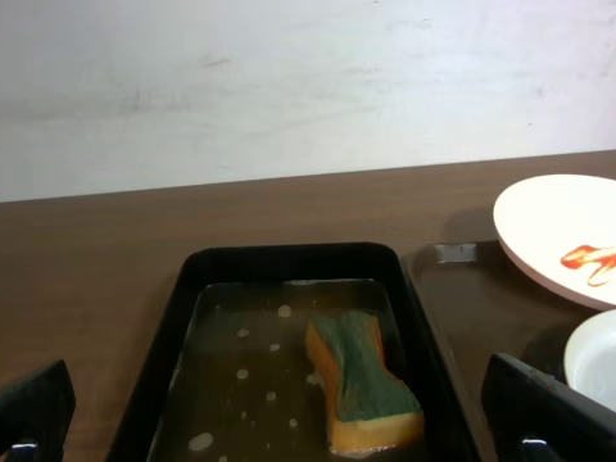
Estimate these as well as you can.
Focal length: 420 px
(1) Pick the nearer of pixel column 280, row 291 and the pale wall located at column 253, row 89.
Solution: Pixel column 280, row 291 is the nearer one.
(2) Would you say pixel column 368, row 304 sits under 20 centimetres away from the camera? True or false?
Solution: False.
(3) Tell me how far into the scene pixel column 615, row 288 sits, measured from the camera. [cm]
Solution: It's roughly 36.8 centimetres from the lens.
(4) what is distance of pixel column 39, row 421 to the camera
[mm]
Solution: Roughly 79 millimetres.
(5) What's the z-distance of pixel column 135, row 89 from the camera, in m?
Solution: Roughly 0.548 metres from the viewpoint.
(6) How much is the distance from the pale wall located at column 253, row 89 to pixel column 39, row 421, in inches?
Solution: Around 21.3 inches, point to point.
